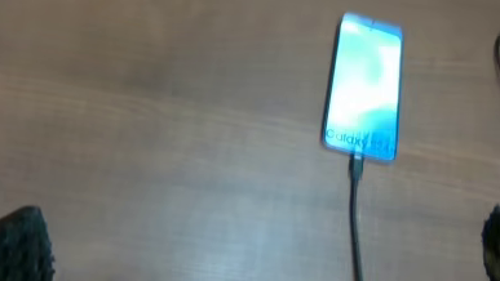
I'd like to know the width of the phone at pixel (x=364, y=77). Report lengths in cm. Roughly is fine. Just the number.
8

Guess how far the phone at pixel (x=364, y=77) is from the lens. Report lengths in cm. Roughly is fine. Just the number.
45

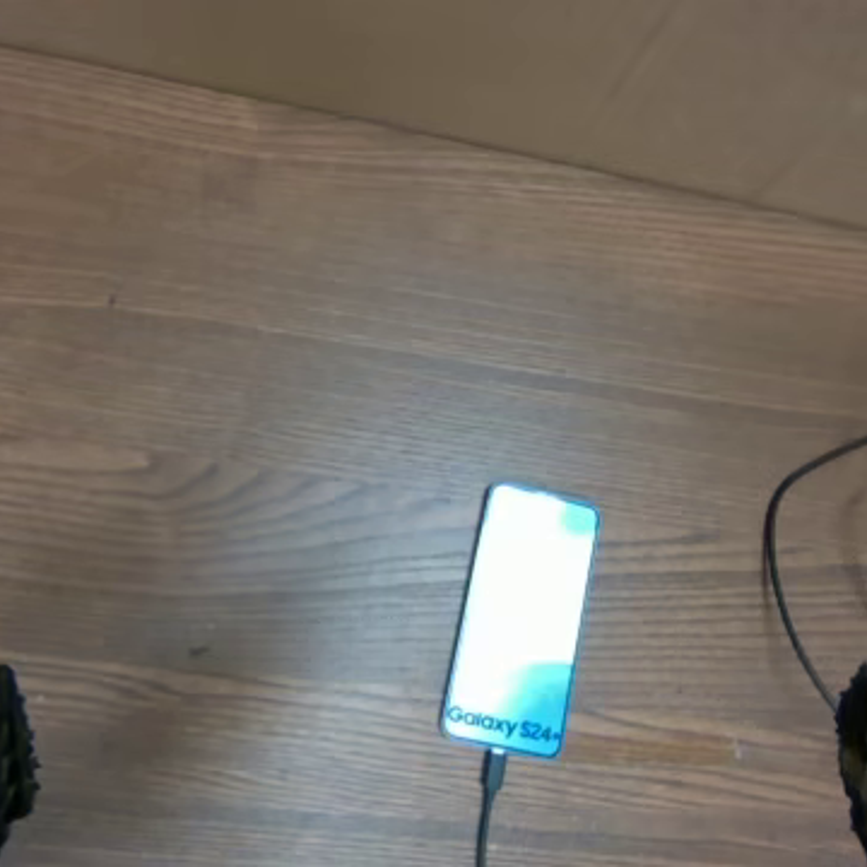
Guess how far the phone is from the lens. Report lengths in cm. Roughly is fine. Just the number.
49

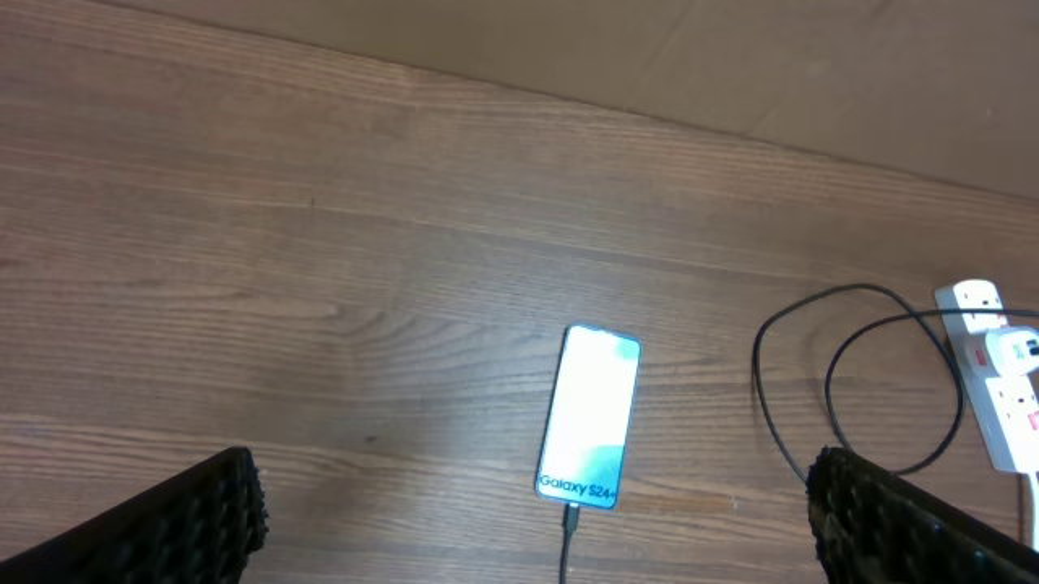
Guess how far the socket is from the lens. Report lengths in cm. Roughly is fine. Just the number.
56

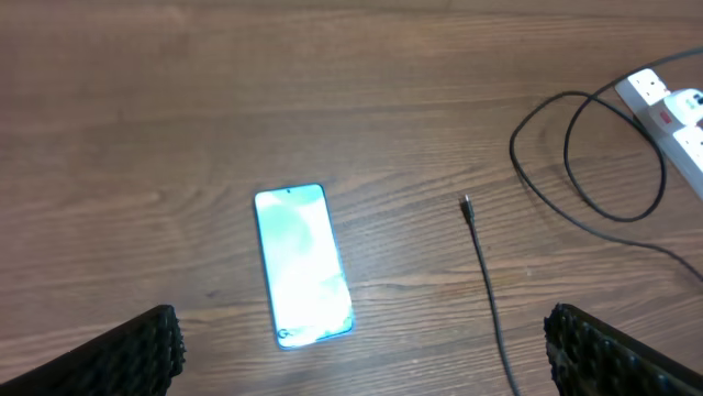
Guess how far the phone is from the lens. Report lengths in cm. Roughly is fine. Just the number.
35

